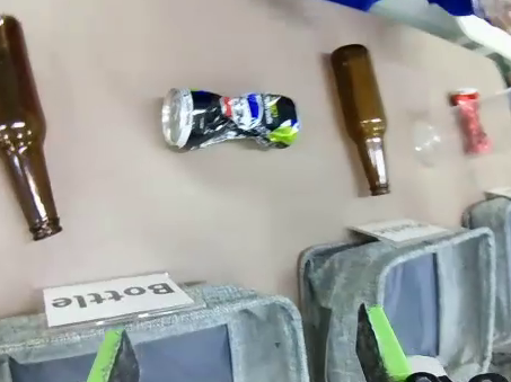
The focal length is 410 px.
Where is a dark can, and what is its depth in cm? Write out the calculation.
Pixel: (228, 120)
Edges: (161, 120), (298, 120)
Apparent size = 298 - 161 = 137 px
True size ≈ 13.5 cm
Depth = focal length × true size / apparent size = 410 × 13.5 / 137 = 40.4 cm
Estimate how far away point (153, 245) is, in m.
0.373
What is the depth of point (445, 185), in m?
0.606
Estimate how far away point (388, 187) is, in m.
0.480
